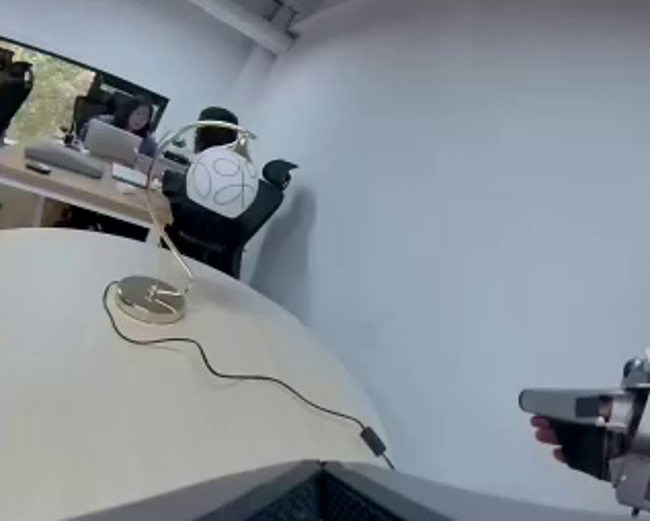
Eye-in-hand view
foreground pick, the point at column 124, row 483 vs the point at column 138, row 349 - the point at column 124, row 483
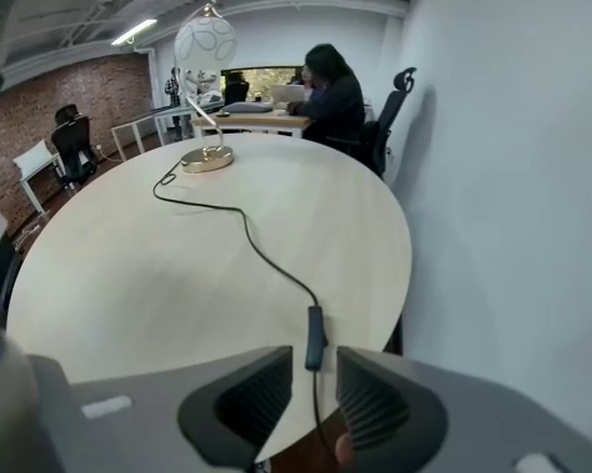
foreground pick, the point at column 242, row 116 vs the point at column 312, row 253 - the point at column 312, row 253
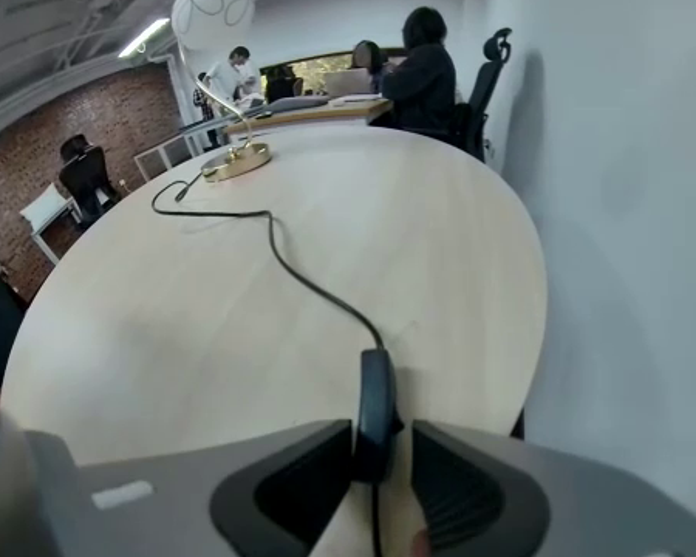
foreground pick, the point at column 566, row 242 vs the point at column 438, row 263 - the point at column 438, row 263
